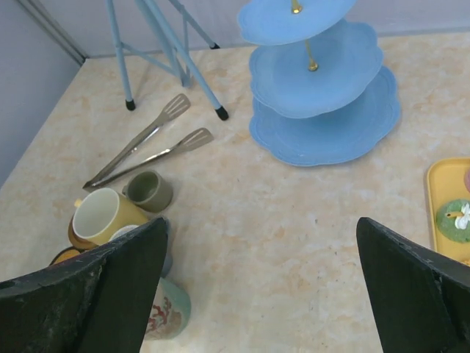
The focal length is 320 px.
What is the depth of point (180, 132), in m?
0.65
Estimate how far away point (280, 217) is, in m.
0.50
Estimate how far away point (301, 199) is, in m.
0.50
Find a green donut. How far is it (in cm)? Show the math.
Location: (463, 235)
Endpoints: (460, 199), (460, 242)
Size in the image = 242 - 199 = 43 px
Real size ~ 5.4 cm
Distance from the camera = focal length * real size / size in the image = 320 * 5.4 / 43 = 40.2 cm
